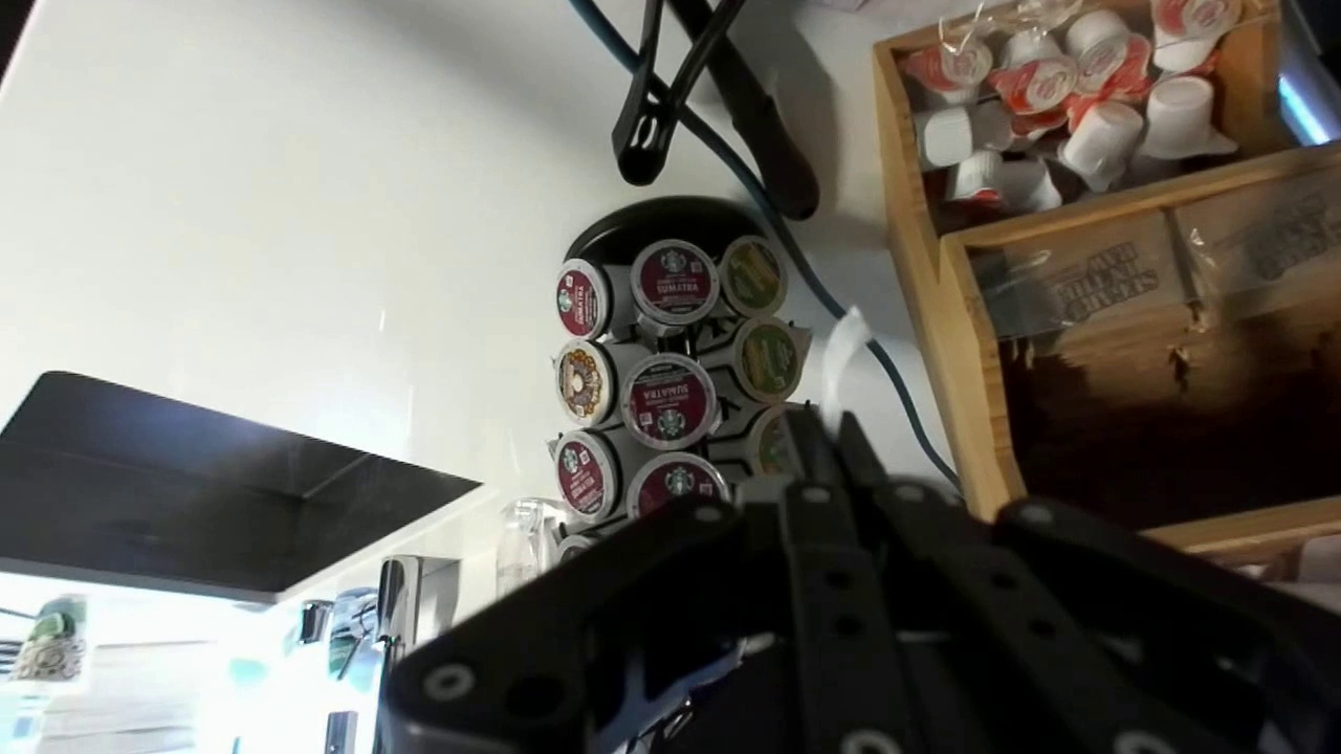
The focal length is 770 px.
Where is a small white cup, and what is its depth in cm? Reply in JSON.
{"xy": [1185, 137], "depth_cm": 36.1}
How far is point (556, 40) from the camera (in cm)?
37.4
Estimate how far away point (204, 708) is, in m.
1.29
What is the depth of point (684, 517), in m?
0.12
